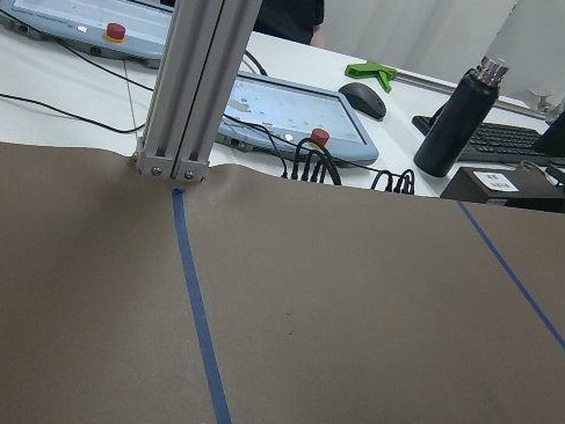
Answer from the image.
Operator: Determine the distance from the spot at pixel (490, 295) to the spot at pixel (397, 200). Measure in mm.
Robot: 161 mm
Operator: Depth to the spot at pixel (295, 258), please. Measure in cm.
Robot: 51.7 cm
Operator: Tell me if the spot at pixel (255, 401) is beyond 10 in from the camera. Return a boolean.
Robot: true
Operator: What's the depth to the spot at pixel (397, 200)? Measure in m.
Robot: 0.674 m
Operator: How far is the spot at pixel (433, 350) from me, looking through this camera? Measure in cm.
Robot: 49.1 cm
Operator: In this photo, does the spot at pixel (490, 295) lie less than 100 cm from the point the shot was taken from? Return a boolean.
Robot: true
